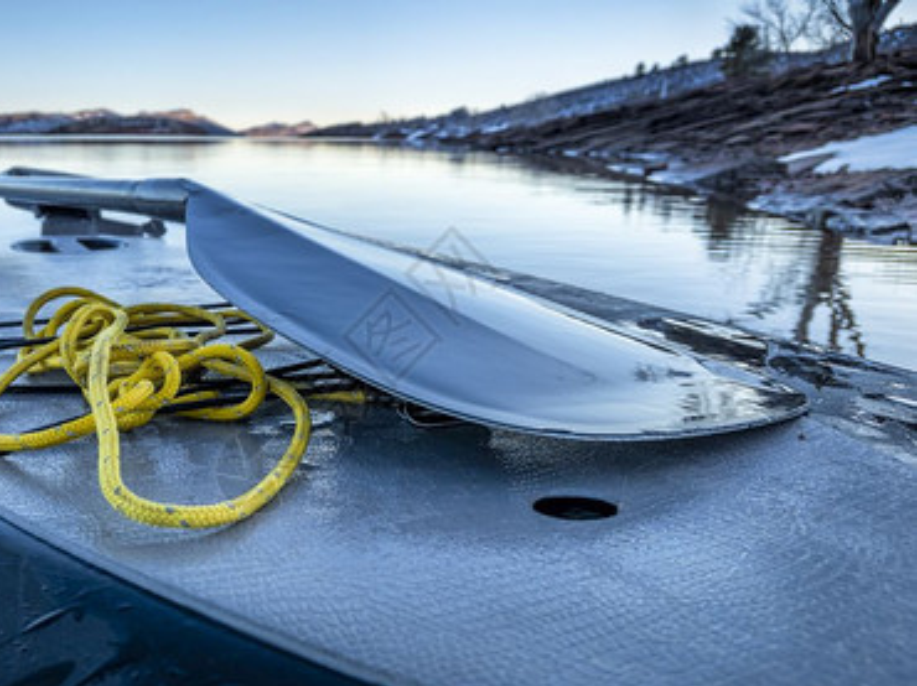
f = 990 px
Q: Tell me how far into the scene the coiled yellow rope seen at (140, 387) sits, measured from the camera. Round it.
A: 72 centimeters
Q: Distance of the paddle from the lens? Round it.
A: 77 centimeters
